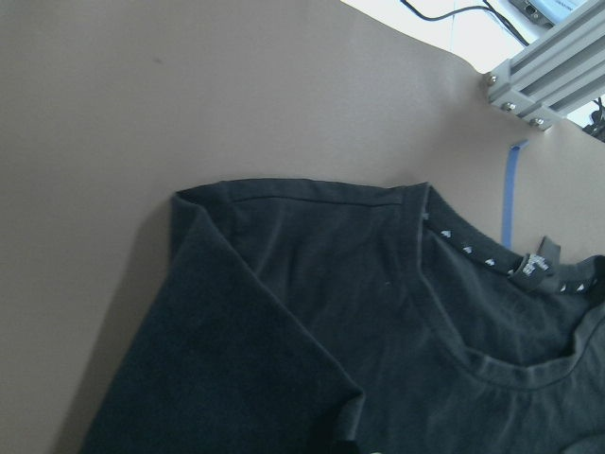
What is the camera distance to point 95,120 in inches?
9.47

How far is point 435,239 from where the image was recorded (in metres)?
0.304

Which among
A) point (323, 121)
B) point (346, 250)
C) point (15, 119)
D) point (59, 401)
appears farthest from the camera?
point (323, 121)

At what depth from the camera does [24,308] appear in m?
0.204

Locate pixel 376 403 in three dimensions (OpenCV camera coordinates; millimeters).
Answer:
(42, 100, 253)

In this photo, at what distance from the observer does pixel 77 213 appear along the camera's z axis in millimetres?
224

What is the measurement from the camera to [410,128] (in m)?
0.330

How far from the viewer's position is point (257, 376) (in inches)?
8.42

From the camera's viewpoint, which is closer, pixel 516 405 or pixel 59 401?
pixel 59 401

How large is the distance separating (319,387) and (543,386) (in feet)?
0.605

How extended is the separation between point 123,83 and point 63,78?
3.0cm

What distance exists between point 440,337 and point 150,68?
24.3 centimetres

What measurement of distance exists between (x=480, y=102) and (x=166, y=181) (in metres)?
0.264

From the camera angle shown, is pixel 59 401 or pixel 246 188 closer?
pixel 59 401

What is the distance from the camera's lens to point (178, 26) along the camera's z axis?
277 millimetres

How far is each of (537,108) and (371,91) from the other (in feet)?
0.476

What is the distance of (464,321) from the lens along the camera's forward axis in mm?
294

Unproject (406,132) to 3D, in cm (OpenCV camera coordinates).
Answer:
(7.6, -7.2, 32.6)

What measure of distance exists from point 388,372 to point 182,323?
12.5 centimetres

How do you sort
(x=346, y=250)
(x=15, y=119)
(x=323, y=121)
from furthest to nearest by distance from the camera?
(x=323, y=121)
(x=346, y=250)
(x=15, y=119)

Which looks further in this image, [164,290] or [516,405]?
[516,405]

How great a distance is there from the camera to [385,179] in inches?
12.11

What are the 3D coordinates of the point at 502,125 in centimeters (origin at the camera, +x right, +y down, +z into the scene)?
(16.7, -8.8, 36.9)
